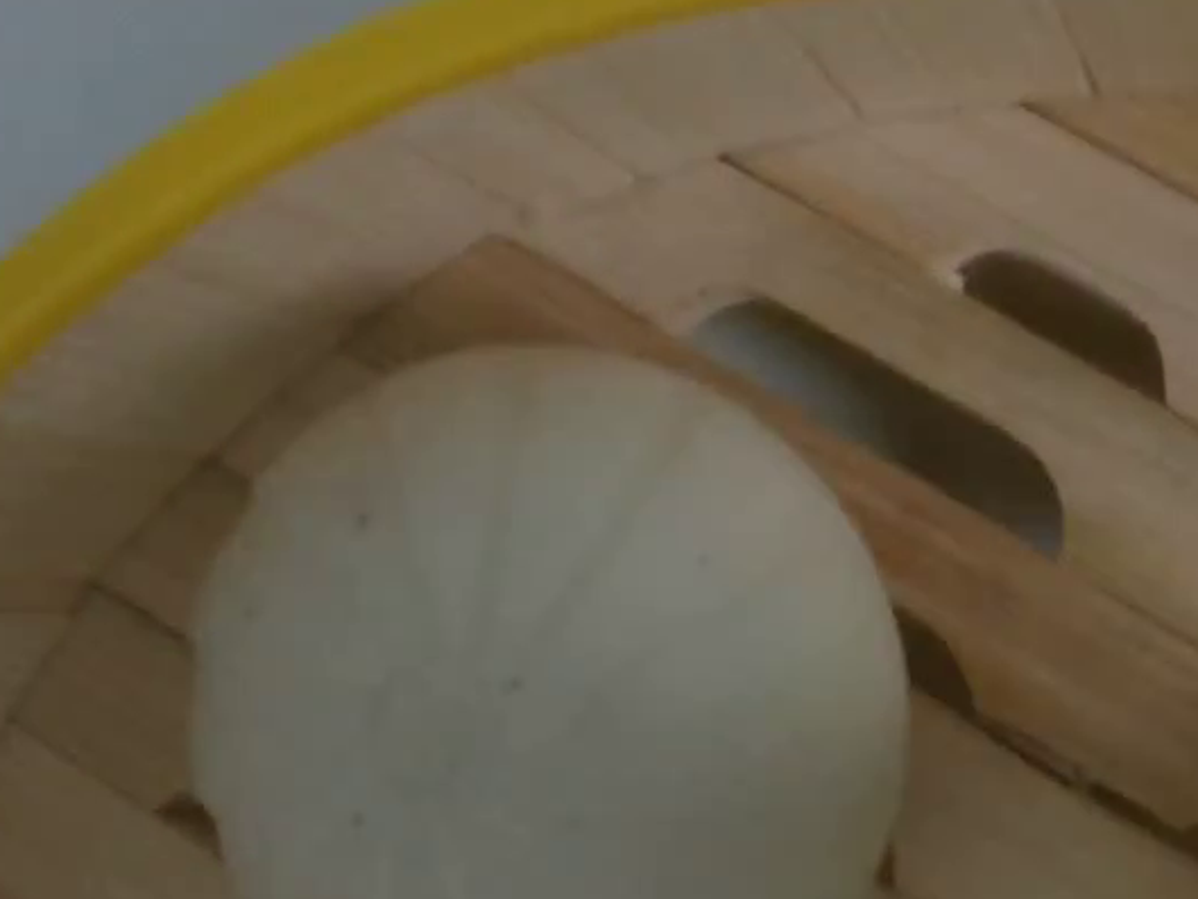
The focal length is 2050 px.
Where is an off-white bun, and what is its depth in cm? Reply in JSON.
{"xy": [549, 705], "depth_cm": 13.8}
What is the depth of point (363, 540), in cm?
14.2
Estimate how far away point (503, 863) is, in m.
0.143
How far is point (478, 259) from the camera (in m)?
0.171
